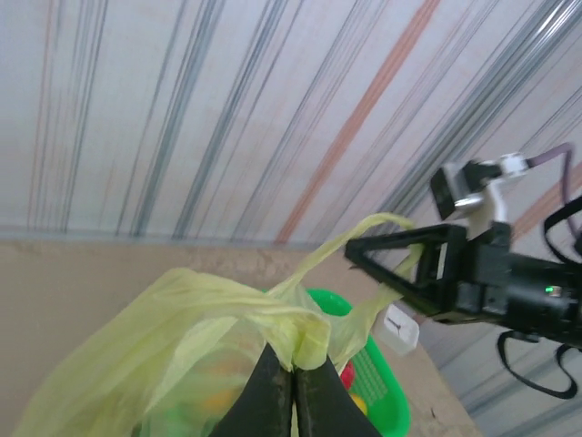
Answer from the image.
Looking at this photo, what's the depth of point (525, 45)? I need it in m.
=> 0.745
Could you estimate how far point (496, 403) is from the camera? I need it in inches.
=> 29.7
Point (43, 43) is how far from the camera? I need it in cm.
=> 44.2
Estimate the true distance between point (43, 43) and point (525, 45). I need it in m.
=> 0.880
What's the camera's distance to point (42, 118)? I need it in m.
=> 0.499
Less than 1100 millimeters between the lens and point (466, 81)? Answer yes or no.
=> Yes
